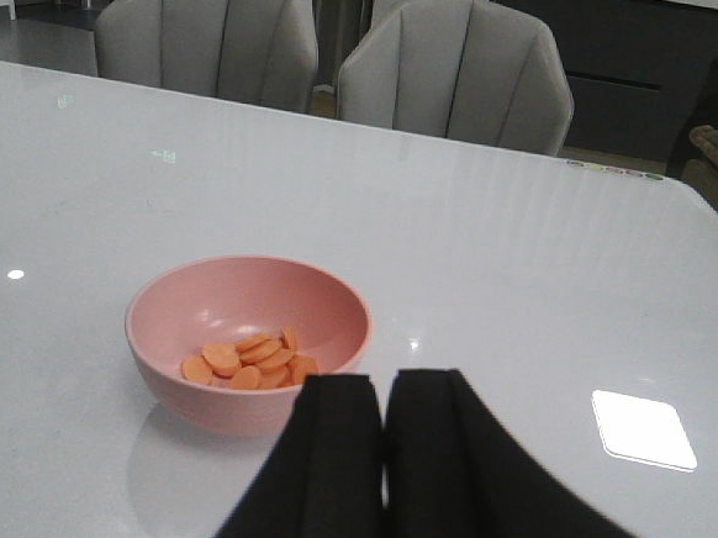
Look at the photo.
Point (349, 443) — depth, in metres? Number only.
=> 0.10
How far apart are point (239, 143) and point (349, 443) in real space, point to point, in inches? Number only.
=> 28
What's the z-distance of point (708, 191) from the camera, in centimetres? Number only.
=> 142
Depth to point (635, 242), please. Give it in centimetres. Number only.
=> 65
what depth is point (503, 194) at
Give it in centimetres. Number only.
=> 72
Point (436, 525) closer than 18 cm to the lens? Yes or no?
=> Yes
